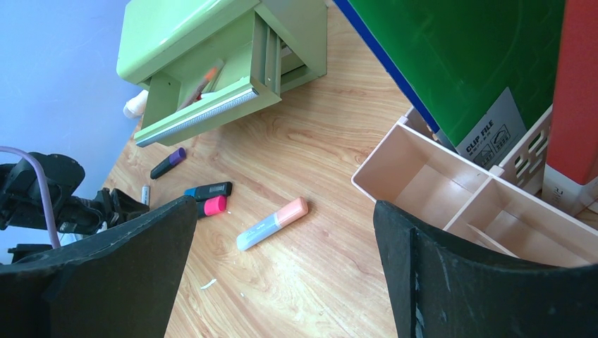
How far must the arm move sideways so the gripper is aligned with the file organiser at x=437, y=184 in centimeters?
right 14.5 cm

How far forward until the jaws are level with the file organiser at x=437, y=184 in centimeters?
9.6 cm

